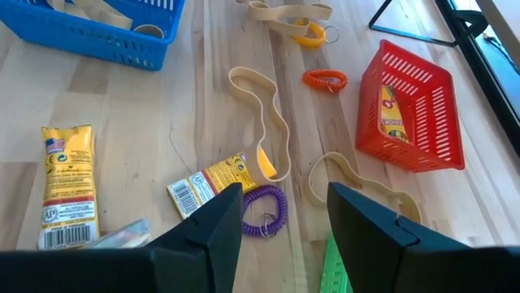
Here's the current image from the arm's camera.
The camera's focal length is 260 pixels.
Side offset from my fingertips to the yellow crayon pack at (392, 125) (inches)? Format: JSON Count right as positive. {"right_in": 5.8}
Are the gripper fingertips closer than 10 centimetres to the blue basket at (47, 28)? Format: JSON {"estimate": false}
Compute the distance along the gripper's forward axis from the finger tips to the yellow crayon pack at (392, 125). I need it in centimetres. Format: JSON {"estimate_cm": 22.1}
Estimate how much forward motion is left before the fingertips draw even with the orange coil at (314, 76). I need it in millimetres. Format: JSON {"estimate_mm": 261}
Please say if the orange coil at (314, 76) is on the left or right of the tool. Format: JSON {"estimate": "right"}
